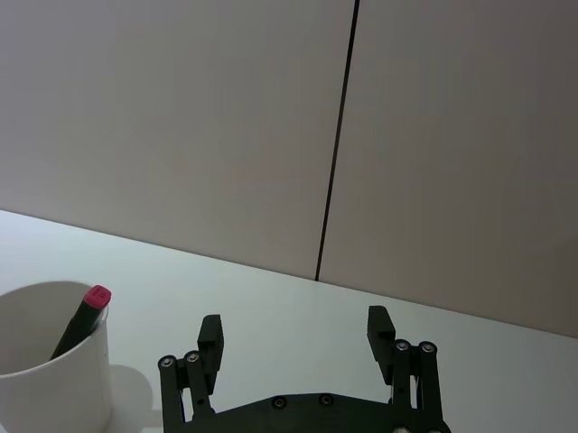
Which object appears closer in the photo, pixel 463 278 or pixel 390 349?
pixel 390 349

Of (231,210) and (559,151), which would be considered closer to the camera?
(559,151)

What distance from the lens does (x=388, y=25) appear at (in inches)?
12.41

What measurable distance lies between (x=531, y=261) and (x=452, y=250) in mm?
79

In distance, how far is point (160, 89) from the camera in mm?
400

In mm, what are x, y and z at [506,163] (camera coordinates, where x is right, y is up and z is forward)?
(211, 51, 339)

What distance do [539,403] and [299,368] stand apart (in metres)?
0.231

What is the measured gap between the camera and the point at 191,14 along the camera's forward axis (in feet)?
1.166

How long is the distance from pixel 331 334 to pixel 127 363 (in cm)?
20.8

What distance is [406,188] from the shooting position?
0.379 metres

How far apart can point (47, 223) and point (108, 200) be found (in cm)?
12.0

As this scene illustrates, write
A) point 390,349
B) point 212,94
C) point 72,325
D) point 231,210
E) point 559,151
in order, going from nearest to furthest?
point 390,349 → point 72,325 → point 559,151 → point 212,94 → point 231,210

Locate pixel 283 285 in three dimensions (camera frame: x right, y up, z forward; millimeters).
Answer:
(-4, -88, 453)

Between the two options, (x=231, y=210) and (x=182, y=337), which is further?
(x=231, y=210)

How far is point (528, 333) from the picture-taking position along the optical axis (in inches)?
16.13

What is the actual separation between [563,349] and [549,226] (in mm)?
150

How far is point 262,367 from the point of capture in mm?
346

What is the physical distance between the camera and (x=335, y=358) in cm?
36.1

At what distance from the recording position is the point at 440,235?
1.290 feet

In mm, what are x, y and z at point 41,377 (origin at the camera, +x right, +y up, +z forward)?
(-148, -97, 213)

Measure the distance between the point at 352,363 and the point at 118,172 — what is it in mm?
371

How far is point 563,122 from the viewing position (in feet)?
1.018

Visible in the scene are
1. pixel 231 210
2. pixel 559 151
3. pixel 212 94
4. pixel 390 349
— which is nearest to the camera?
pixel 390 349
